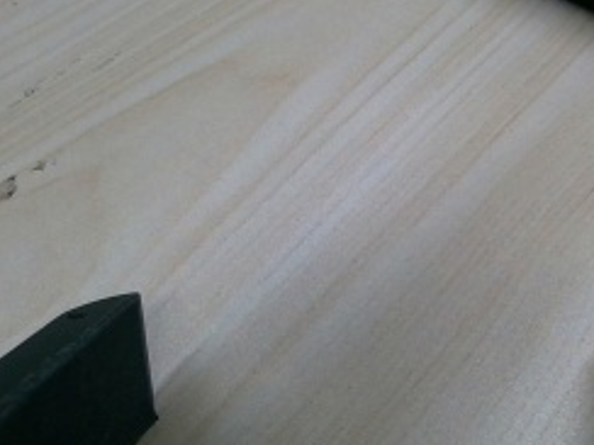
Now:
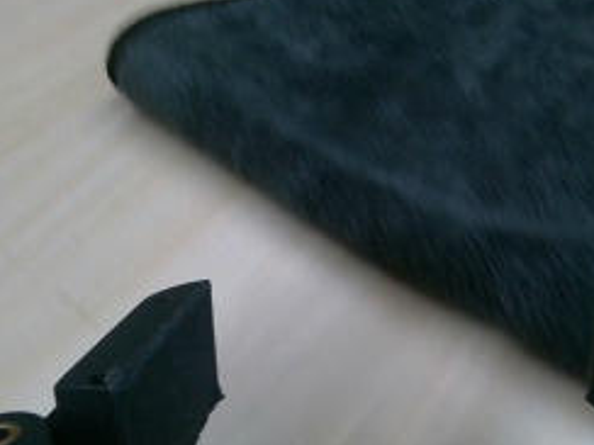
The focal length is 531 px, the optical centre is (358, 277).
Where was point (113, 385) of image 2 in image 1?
on the gripper
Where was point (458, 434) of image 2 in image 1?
[457, 47]
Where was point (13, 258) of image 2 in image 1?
out of view
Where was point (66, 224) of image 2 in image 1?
out of view
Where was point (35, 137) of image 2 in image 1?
out of view
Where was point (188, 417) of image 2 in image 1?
on the gripper
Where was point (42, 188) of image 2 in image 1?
out of view
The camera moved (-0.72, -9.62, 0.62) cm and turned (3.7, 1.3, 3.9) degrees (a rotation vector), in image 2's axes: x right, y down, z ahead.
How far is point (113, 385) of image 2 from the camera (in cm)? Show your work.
Same point in image 1: it moves with the camera, so can't triangulate
Depth ≈ 6.4 cm
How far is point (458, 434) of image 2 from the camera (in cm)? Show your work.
Same point in image 1: (457, 47)
Lens distortion: small
With the camera's turn undone = (457, 47) rotated by (-3.7, -1.3, -3.9) degrees = (428, 82)
Parallax in y = 82 - 434 = -352 px
Pixels from centre = 82 - 277 = -195 px
Depth = (focal length · move down - pixels from centre · move ahead) / parallax = (531 · (-9.62) - (-195) · 0.62) / (-352) = (-5108.22 - (-120.9)) / (-352) = -4987.32 / (-352) = 14.2 cm
